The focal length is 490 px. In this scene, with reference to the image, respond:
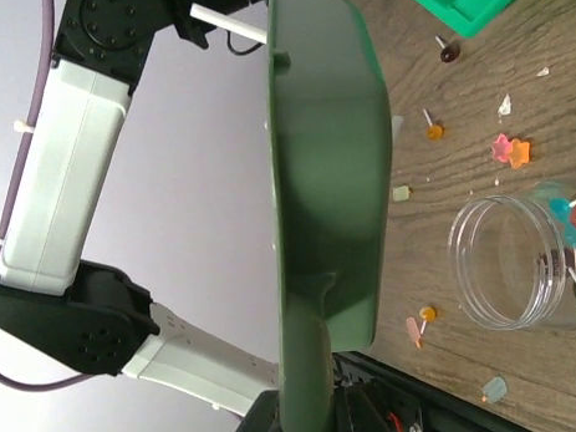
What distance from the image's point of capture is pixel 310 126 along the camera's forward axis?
0.092 m

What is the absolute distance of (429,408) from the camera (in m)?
0.508

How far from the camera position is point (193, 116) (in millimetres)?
867

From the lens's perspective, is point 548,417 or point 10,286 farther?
point 10,286

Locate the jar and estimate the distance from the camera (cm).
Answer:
(530, 262), 20.3 cm

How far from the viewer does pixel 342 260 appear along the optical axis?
0.106m

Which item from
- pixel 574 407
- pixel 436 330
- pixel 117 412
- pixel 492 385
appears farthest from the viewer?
pixel 117 412

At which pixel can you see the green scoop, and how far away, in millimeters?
[325, 156], 93 millimeters

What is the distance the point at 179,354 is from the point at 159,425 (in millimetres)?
449

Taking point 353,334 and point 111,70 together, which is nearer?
point 353,334

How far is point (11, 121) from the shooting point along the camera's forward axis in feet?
2.575

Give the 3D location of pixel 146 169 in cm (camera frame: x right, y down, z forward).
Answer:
(-24.0, -7.7, 83.7)

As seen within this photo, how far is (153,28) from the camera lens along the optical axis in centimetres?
34.2

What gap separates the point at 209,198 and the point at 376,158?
785 millimetres

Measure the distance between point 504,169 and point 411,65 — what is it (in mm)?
177

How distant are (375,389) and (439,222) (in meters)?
0.243

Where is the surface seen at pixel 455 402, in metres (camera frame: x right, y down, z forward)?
(0.166, 0.184, 0.462)

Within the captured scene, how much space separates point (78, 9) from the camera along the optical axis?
1.071 feet

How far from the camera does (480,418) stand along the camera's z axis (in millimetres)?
427
